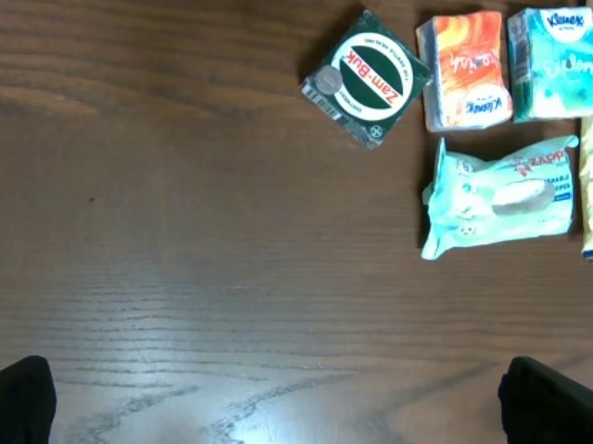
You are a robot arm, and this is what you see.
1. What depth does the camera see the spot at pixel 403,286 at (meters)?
Roughly 0.339 metres.
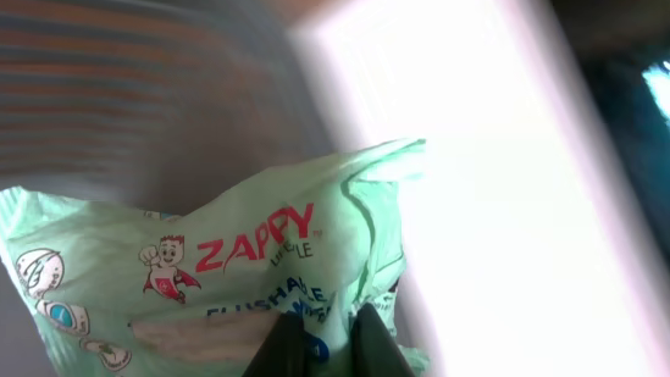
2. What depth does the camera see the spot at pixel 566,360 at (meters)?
Roughly 0.483 metres.
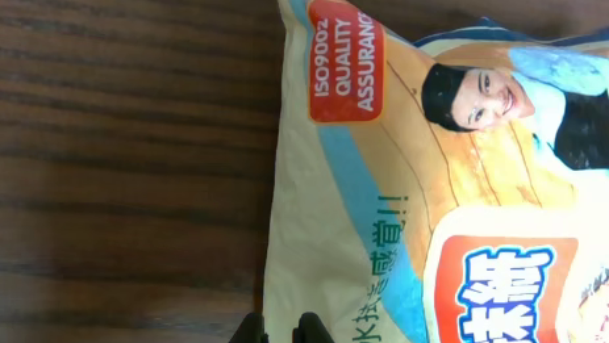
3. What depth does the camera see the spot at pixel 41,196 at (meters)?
Roughly 0.101 metres.
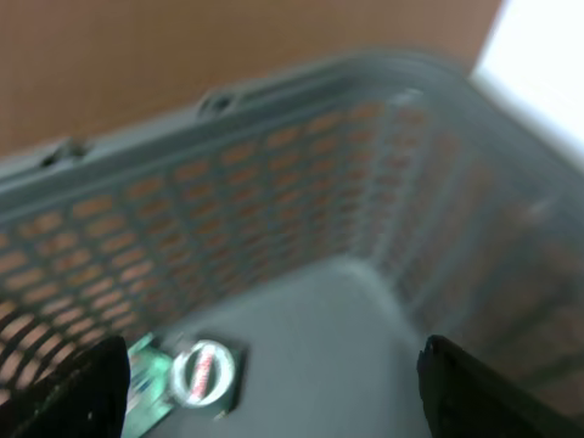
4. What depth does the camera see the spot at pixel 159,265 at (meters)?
Roughly 0.345 metres.
